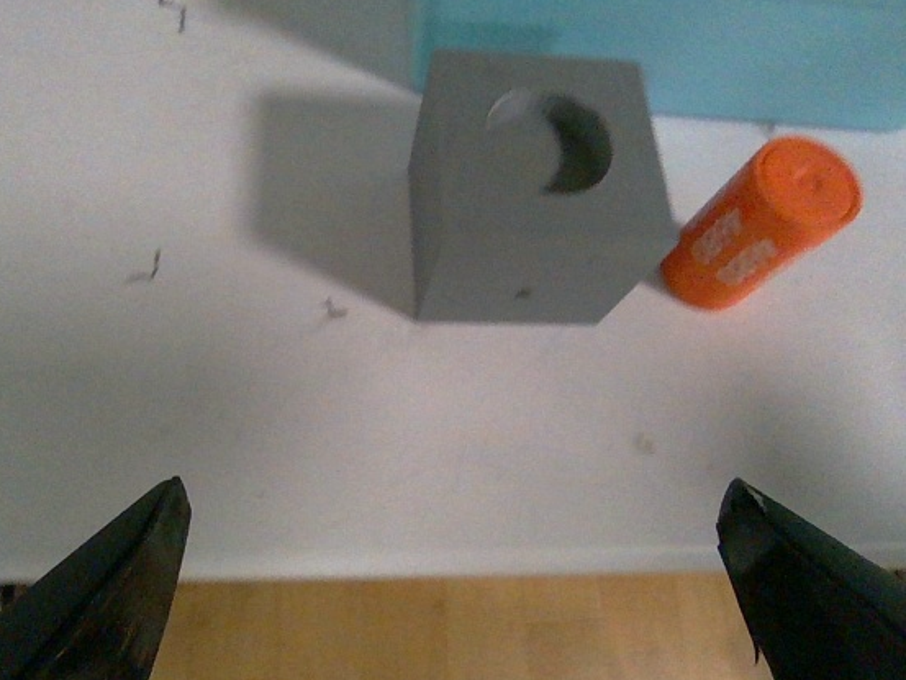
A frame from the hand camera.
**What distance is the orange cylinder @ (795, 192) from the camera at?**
It's 0.260 meters away.

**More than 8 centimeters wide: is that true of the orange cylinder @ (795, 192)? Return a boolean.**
False

